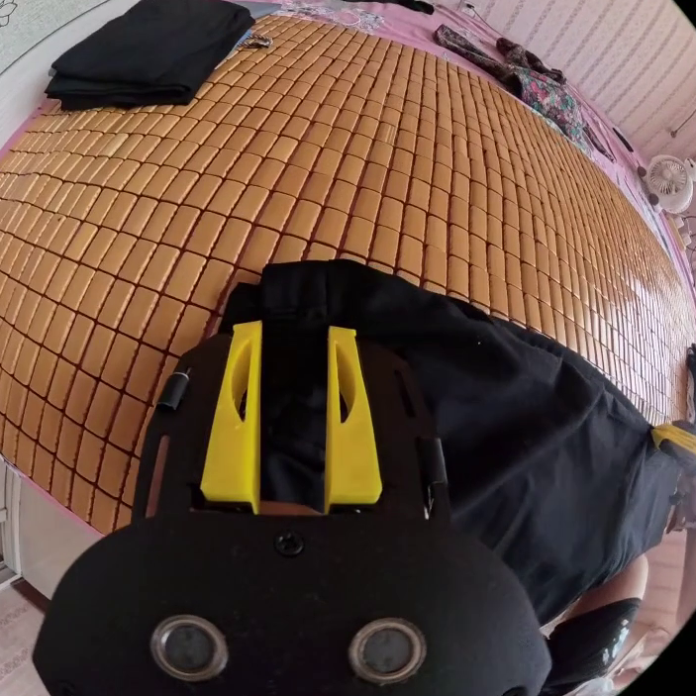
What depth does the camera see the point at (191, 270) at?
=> 7.1 inches from the camera.
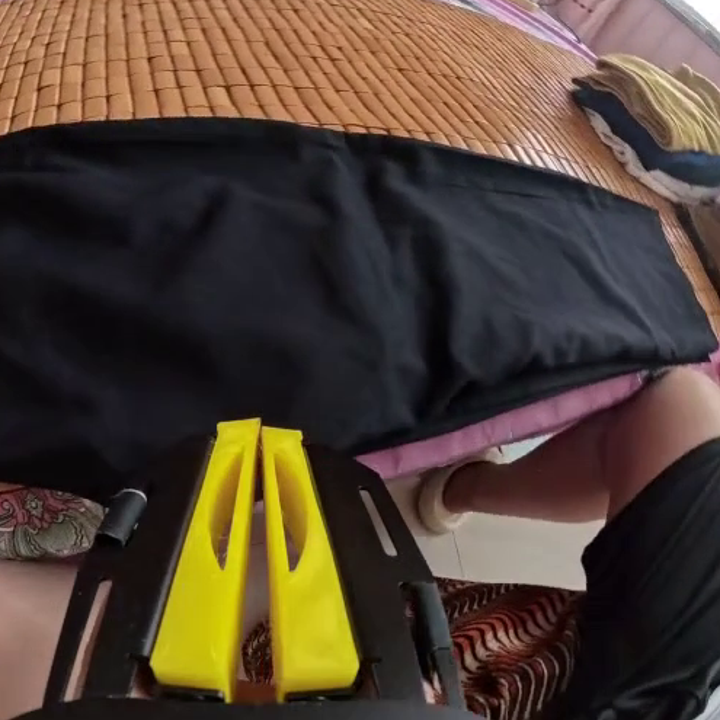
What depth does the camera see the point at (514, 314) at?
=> 12.1 inches from the camera.
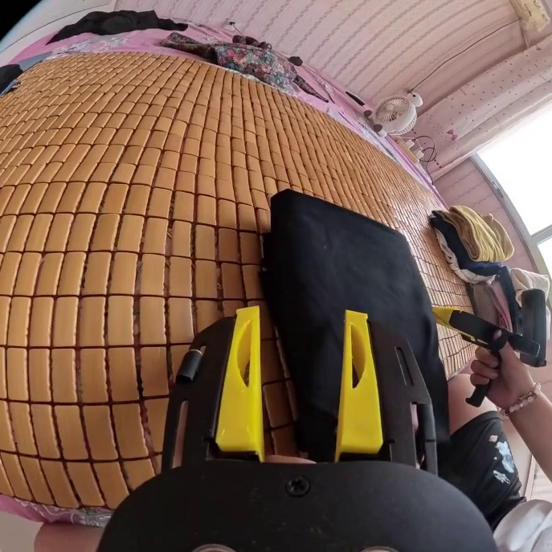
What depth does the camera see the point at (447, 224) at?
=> 24.9 inches from the camera.
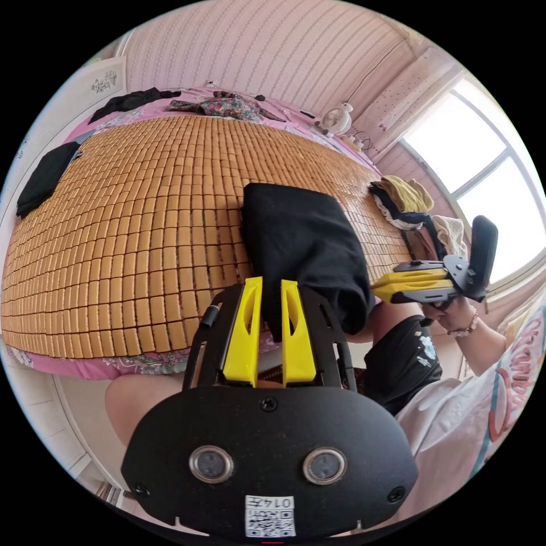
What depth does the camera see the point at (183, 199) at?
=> 10.3 inches from the camera.
